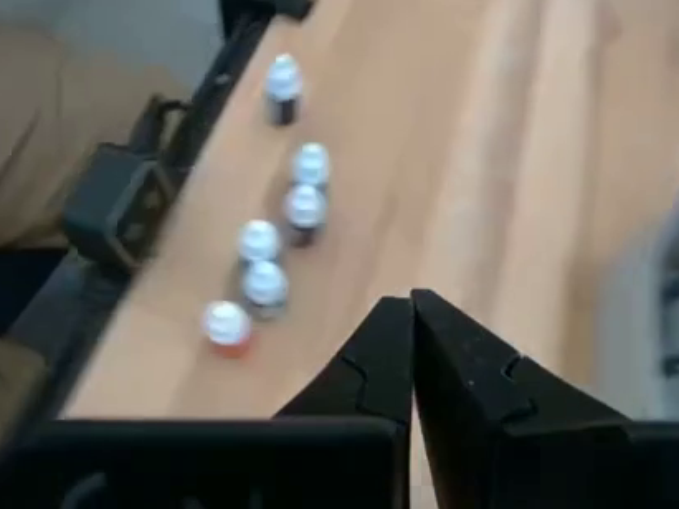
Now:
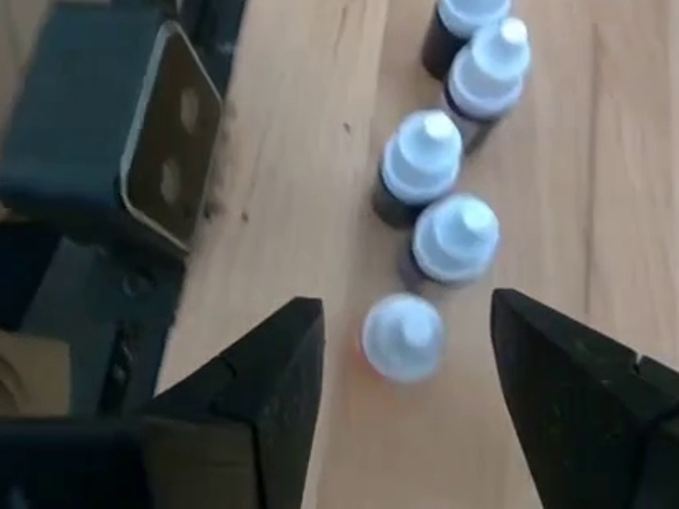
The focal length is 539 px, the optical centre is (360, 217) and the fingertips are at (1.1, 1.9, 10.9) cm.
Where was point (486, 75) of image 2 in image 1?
[295, 206]
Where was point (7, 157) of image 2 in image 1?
[67, 206]
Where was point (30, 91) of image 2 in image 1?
[82, 181]
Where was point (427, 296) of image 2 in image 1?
[245, 307]
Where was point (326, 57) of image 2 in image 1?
[238, 182]
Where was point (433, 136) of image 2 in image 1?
[258, 230]
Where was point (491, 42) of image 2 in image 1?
[304, 192]
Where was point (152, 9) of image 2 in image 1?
[143, 154]
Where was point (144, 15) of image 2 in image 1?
[138, 157]
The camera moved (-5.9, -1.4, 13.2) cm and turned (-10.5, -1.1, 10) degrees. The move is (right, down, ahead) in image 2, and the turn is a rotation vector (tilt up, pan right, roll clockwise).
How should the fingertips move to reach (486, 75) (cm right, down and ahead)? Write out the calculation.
In image 1: (295, 206)
Lens distortion: small
With the camera's turn undone = (295, 206) rotated by (10.5, 1.1, -10) degrees = (295, 117)
Parallax in x = 295 - 486 = -191 px
Pixels from centre = 295 - 360 = -65 px
Depth = (focal length · move right - pixels from centre · move ahead) / parallax = (539 · (-5.9) - (-65) · 13.2) / (-191) = (-3180.1 - (-858)) / (-191) = -2322.1 / (-191) = 12.2 cm
Right of the camera = (x - centre x) · depth / focal length = (486 - 360) · 12.2 / 539 = 2.9 cm
Down from the camera = (y - centre y) · depth / focal length = (75 - 217) · 12.2 / 539 = -3.2 cm
Offset = (right, down, depth) - fingertips = (2.9, -3.2, 12.2) - (1.1, 1.9, 10.9) = (1.8, -5.1, 1.3) cm
Between the fingers? no
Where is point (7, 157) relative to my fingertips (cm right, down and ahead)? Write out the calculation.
In image 1: (67, 206)
Lens distortion: small
With the camera's turn undone = (67, 206) rotated by (10.5, 1.1, -10) degrees = (71, 158)
Parallax in x = 71 - 7 = 64 px
Pixels from centre = 71 - 360 = -289 px
Depth = (focal length · move right - pixels from centre · move ahead) / parallax = (539 · (-5.9) - (-289) · 13.2) / 64 = (-3180.1 - (-3814.8)) / 64 = 634.7 / 64 = 9.9 cm
Right of the camera = (x - centre x) · depth / focal length = (7 - 360) · 9.9 / 539 = -6.5 cm
Down from the camera = (y - centre y) · depth / focal length = (157 - 217) · 9.9 / 539 = -1.1 cm
Offset = (right, down, depth) - fingertips = (-6.5, -1.1, 9.9) - (1.1, 1.9, 10.9) = (-7.6, -3.0, -1.0) cm
Between the fingers? no
